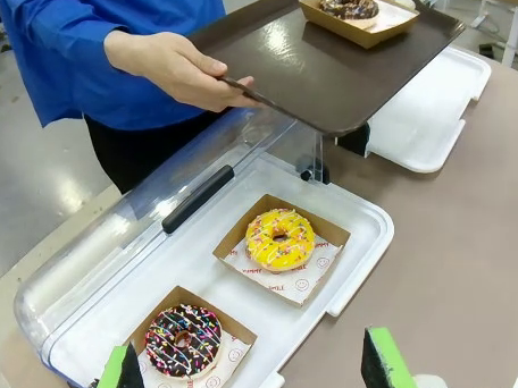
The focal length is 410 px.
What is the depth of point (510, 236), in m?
0.54
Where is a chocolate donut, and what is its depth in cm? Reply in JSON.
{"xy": [348, 5], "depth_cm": 51.6}
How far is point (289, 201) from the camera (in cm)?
60.8
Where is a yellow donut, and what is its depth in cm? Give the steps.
Location: (280, 236)
Edge pixels: (247, 240), (314, 240)
Apparent size = 314 - 247 = 67 px
Real size ~ 9.0 cm
Distance from the camera = focal length * real size / apparent size = 410 * 9.0 / 67 = 55.1 cm
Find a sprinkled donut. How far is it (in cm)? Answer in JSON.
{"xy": [184, 334], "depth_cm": 46.6}
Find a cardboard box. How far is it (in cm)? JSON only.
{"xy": [364, 38], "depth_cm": 48.6}
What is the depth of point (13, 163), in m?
1.98
